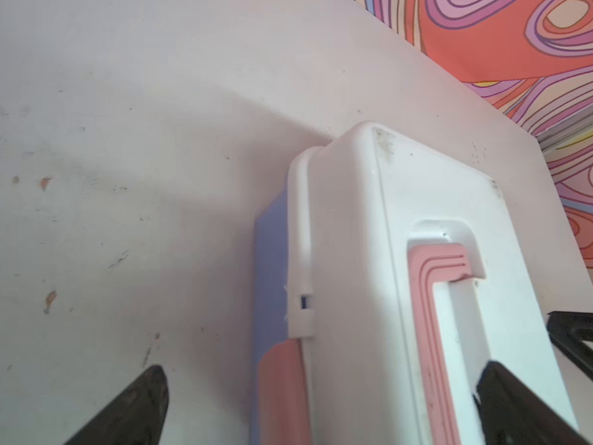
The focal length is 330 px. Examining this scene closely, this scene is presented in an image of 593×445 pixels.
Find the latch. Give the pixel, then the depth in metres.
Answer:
[285, 408], 0.149 metres

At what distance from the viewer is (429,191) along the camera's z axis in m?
0.17

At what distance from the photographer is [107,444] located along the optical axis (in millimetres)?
76

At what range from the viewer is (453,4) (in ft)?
1.71

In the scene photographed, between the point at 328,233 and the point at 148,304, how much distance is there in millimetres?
119

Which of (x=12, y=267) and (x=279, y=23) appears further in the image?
(x=279, y=23)

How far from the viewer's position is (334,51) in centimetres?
40.8

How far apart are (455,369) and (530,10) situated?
644 mm

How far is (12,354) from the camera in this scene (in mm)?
173

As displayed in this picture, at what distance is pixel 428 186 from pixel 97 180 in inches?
7.89

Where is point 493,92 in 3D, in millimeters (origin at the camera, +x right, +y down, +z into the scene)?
(428, -262, 665)

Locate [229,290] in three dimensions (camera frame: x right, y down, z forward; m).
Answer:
(-0.045, 0.043, 0.235)

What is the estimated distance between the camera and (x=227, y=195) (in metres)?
0.26

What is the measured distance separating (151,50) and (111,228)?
5.75 inches

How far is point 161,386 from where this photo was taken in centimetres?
9.9

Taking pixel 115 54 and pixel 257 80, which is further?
pixel 257 80

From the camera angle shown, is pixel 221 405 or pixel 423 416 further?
pixel 221 405

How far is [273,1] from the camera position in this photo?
379mm
